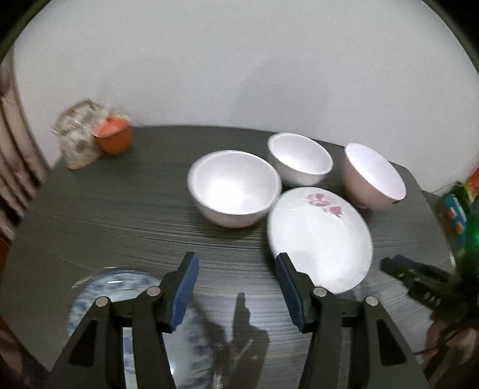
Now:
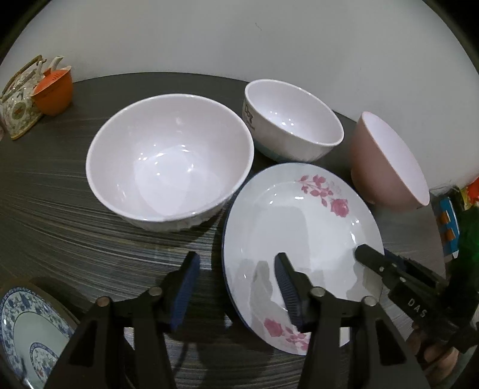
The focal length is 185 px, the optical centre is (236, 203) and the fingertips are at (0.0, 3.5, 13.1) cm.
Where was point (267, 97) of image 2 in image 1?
[283, 147]
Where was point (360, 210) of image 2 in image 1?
[350, 212]
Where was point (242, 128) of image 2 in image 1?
[271, 170]
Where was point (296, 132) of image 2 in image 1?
[302, 168]
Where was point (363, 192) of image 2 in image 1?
[355, 200]
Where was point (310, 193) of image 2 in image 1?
[314, 205]
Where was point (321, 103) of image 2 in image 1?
[317, 144]
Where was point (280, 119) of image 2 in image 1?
[292, 160]
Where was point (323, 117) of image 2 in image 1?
[319, 154]
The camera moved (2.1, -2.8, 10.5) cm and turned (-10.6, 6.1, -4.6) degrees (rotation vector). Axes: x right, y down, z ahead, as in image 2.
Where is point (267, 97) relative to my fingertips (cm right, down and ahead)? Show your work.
Match in image 1: (283, 147)
Lens distortion: too large to triangulate
Depth by eye ≈ 18.7 cm
Right of the camera ≈ 3.6 cm
Down from the camera ≈ -12.3 cm
Offset = (right, down, depth) − fingertips = (3.6, -12.3, 18.7) − (0.0, 3.5, 13.1) = (3.6, -15.8, 5.6) cm
If I closed now, would that point be between the fingertips? no
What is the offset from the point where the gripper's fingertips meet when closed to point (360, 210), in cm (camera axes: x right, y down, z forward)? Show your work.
Match in image 1: (350, 212)
Lens distortion: large, but it mostly cancels out here
With the camera's turn undone = (350, 212) rotated by (10.6, -6.1, 4.6) degrees = (325, 186)
Parallax in x = 325 − 360 = -35 px
Pixels from centre = 325 − 236 = 89 px
Depth = (focal length × move right − pixels from centre × move ahead) ÷ parallax = (185 × 2.1 − 89 × 10.5) ÷ (-35) = (388.5 − 934.5) ÷ (-35) = -546 ÷ (-35) = 15.6 cm
Right of the camera ≈ 12.5 cm
Down from the camera ≈ 0.7 cm
Offset = (right, down, depth) − fingertips = (12.5, 0.7, 15.6) − (0.0, 3.5, 13.1) = (12.5, -2.8, 2.5) cm
If I closed now, would that point be between the fingertips? no
